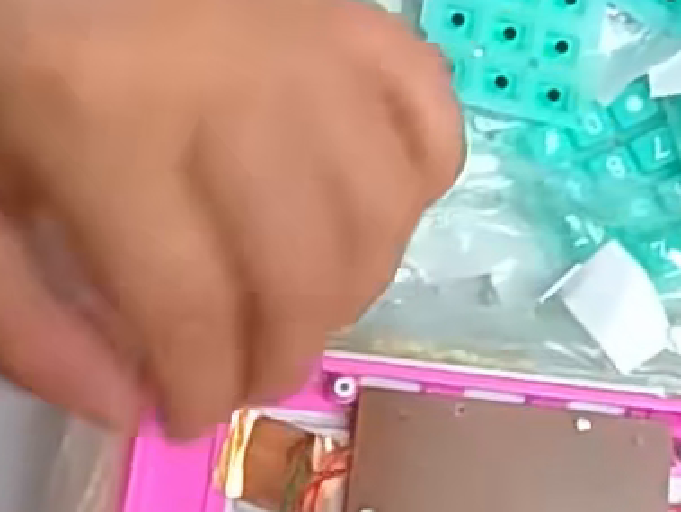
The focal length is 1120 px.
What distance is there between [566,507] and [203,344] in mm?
101

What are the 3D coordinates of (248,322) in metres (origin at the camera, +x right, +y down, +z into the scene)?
(-0.016, 0.012, 0.204)

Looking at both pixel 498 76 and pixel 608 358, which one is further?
pixel 498 76

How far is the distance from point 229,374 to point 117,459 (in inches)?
2.04

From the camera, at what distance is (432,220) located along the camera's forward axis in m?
0.302

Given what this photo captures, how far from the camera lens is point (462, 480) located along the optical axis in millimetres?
255

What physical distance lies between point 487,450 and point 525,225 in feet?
0.232

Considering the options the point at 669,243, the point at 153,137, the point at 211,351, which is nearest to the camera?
the point at 153,137

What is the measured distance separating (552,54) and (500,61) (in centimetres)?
1.5

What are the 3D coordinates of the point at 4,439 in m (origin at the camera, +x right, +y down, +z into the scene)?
(-0.086, 0.047, 0.294)

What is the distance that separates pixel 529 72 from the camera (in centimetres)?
30.0

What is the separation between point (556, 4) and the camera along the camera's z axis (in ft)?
0.994

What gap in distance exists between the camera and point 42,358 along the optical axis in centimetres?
21.0

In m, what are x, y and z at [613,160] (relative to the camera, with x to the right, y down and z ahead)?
(0.074, -0.026, 0.298)

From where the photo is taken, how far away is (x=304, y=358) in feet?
0.705

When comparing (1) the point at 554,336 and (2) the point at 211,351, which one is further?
(1) the point at 554,336

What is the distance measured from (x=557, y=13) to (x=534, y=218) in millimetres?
57

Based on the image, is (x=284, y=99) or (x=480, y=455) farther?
(x=480, y=455)

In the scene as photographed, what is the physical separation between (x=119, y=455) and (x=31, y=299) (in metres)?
0.054

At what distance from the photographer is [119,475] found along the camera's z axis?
0.248 meters

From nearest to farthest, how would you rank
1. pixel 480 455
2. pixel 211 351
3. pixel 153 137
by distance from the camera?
1. pixel 153 137
2. pixel 211 351
3. pixel 480 455

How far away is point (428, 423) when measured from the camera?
10.09 inches

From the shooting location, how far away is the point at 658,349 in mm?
265
